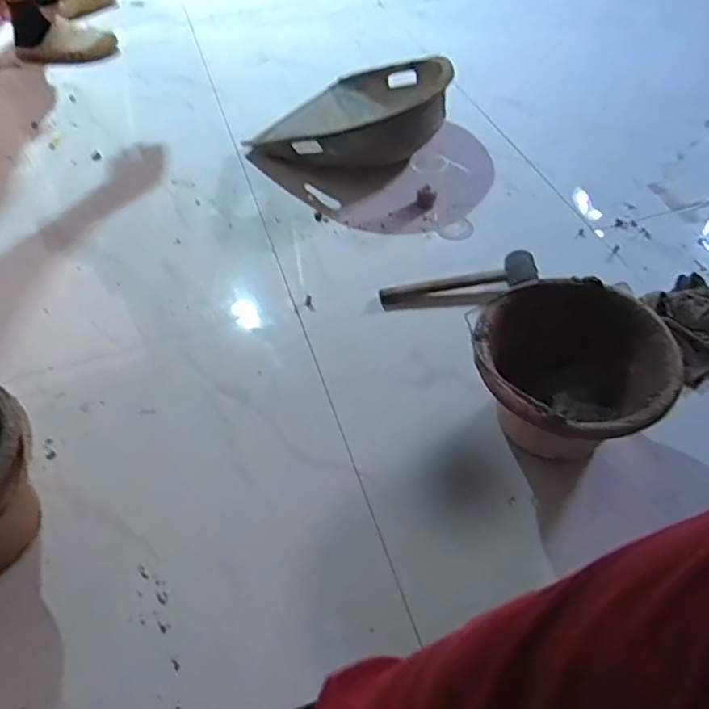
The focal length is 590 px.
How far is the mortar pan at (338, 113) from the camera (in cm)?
135.1
